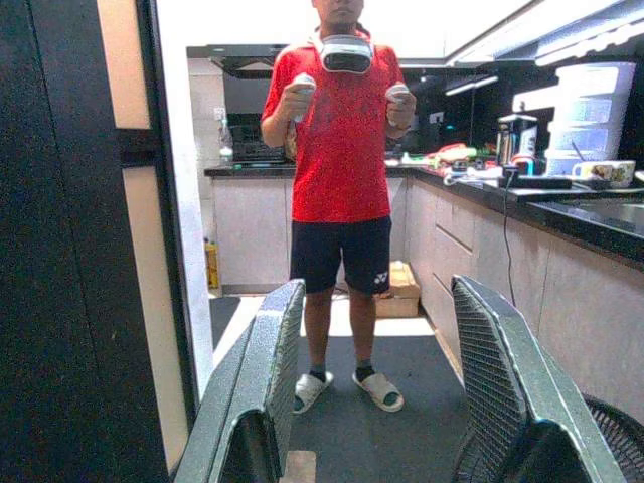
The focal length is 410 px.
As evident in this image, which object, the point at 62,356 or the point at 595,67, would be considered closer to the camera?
the point at 62,356

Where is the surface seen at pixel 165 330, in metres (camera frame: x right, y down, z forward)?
(-0.402, 0.227, 1.030)

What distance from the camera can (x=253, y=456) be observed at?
2.82 inches

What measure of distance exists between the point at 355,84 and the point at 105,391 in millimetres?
1077

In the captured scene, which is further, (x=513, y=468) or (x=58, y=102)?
(x=58, y=102)

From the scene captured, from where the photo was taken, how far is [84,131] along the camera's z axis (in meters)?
0.33

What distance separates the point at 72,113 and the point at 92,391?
230mm

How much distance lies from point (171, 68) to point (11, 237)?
909mm

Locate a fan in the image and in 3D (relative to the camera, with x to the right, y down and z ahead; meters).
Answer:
(615,433), at (0.433, 0.287, 0.608)

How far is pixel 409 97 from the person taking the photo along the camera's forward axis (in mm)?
1154

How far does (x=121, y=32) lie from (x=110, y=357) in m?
0.78

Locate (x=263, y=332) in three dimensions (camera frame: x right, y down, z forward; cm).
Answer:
(-1.3, 1.9, 8.5)

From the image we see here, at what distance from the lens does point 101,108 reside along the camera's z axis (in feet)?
1.16

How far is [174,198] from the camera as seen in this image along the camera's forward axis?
1051 millimetres

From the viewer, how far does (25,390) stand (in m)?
0.28

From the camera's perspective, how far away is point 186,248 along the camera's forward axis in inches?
44.19

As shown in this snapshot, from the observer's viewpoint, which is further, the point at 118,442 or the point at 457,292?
the point at 118,442

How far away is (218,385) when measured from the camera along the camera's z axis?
0.248 feet
